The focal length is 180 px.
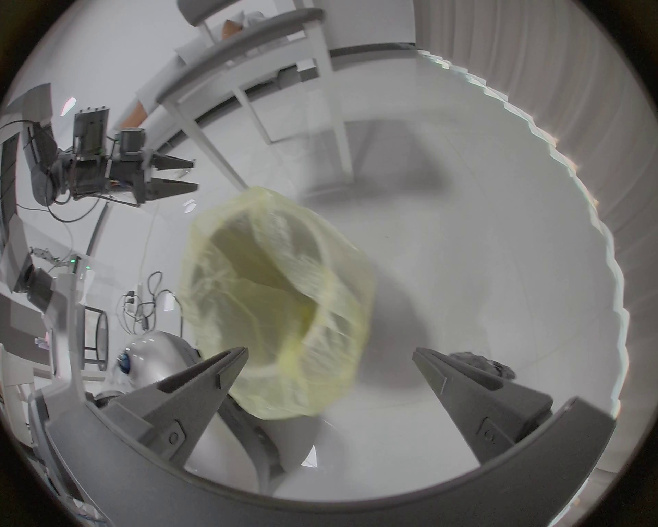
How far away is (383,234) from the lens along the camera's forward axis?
44.0cm

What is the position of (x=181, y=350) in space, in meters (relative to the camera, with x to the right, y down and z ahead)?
(-0.271, 0.158, 0.248)

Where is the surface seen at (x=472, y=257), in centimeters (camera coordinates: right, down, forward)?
(35.6, -1.5, 36.6)

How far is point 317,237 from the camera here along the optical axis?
0.676 ft

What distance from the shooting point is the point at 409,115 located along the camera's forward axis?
0.585 meters

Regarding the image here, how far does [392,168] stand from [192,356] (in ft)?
2.309

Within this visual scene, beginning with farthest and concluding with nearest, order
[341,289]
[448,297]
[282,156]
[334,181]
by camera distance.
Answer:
[282,156]
[334,181]
[448,297]
[341,289]

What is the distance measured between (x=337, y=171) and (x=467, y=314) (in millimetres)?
552

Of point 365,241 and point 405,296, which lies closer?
point 405,296

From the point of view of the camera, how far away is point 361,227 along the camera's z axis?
0.461 metres

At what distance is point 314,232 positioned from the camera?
0.209m

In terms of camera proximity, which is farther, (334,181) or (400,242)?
(334,181)

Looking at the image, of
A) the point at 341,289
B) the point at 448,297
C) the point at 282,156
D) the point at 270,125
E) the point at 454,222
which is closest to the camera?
the point at 341,289

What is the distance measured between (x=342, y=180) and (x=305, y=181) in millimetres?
126

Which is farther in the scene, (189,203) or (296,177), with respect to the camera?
(189,203)

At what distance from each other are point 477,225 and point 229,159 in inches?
42.18

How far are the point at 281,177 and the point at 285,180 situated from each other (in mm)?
28

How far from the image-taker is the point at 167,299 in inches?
22.06

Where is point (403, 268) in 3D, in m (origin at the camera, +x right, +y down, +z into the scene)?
(0.177, 0.011, 0.401)

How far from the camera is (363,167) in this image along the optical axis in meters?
0.527

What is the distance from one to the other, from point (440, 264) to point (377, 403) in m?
0.347

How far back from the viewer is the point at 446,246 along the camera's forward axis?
1.284 ft

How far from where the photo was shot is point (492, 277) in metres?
0.338
